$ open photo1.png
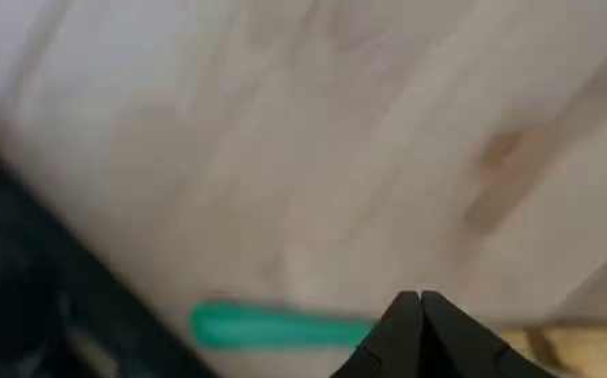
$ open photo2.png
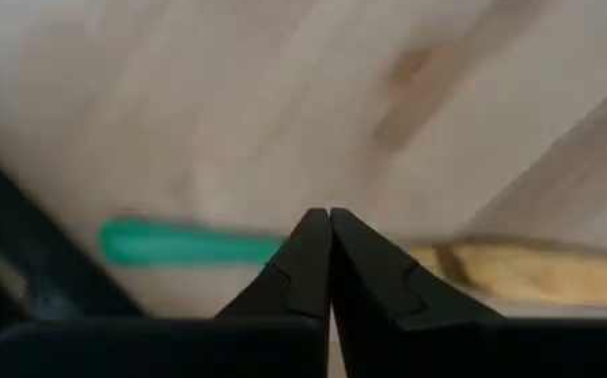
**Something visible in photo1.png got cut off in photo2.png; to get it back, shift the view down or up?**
Up

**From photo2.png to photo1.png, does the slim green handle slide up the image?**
No

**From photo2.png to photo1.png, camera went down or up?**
Up

